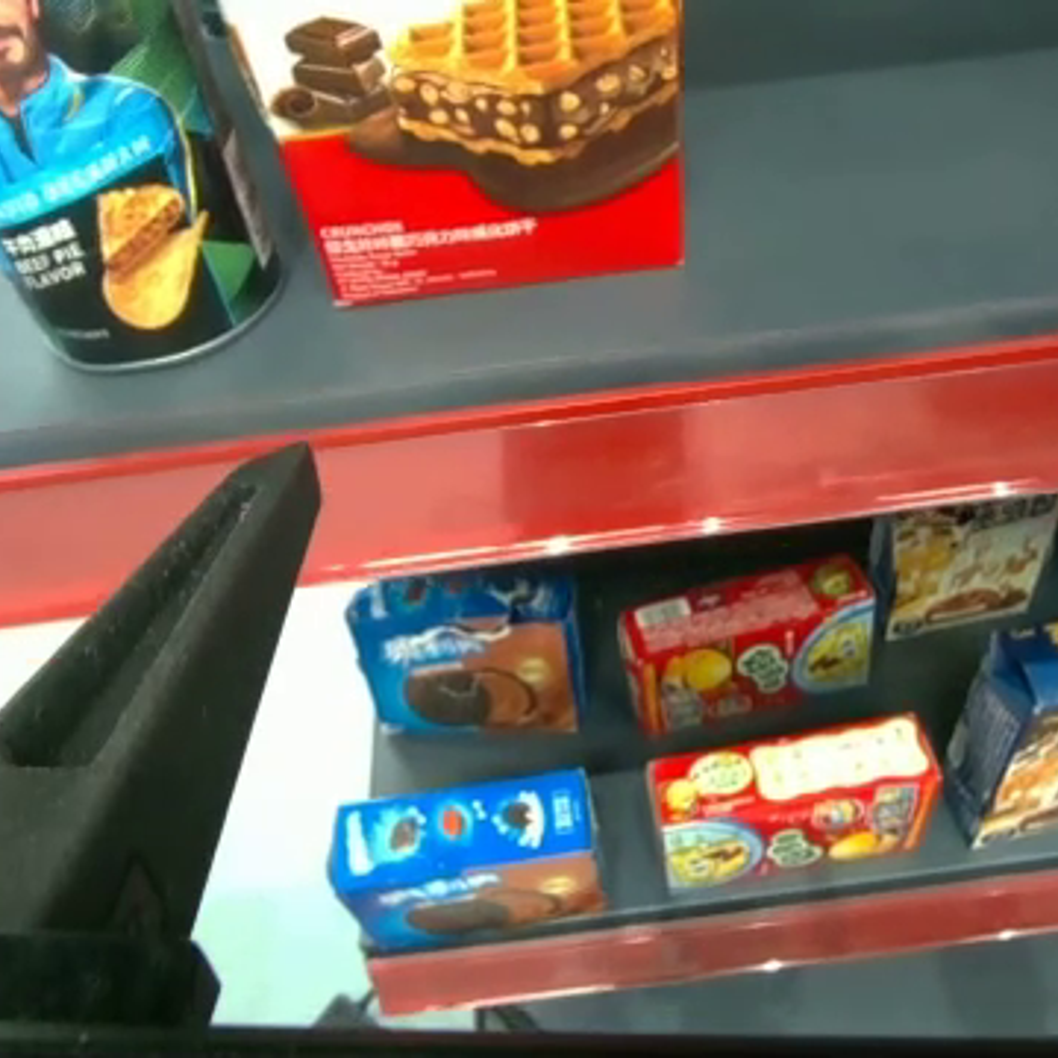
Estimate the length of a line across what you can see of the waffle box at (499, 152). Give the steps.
True size ≈ 9.5 cm
Edge pixels: (280, 152), (677, 152)
Size in pixels = 677 - 280 = 397 px
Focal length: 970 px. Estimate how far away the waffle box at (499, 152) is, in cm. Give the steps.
Depth = focal length · true size / size in pixels = 970 · 9.5 / 397 = 23.2 cm
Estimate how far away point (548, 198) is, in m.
0.24
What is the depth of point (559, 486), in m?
0.24
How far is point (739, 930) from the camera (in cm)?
54.5
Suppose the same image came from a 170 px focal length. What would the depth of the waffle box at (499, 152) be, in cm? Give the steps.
Depth = focal length · true size / size in pixels = 170 · 9.5 / 397 = 4.1 cm
